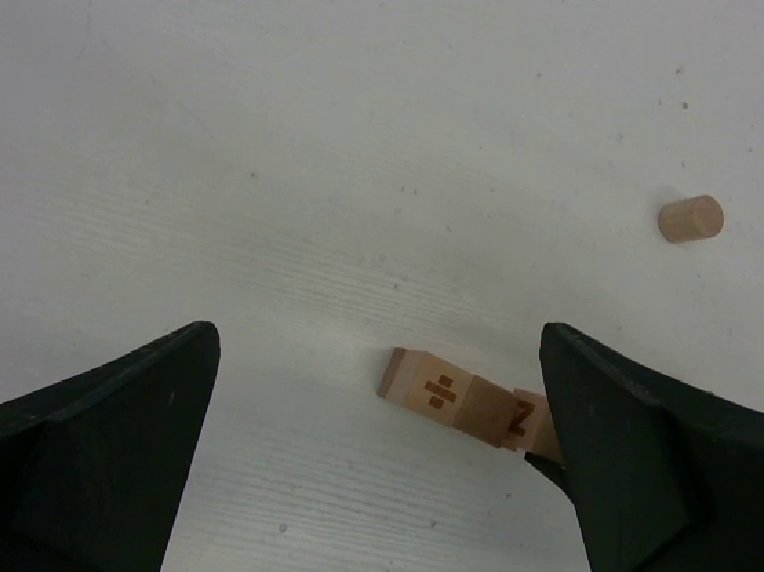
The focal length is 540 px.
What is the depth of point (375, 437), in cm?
30.4
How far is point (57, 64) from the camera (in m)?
0.27
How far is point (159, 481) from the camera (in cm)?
11.1
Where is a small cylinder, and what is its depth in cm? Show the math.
Pixel: (695, 218)
Opposite edges: (686, 200), (696, 239)
Size in pixels = √((696 − 686)² + (239 − 200)²) = 40 px
Actual size ≈ 2.8 cm
Depth = focal length × actual size ÷ size in pixels = 540 × 2.8 ÷ 40 = 37.8 cm
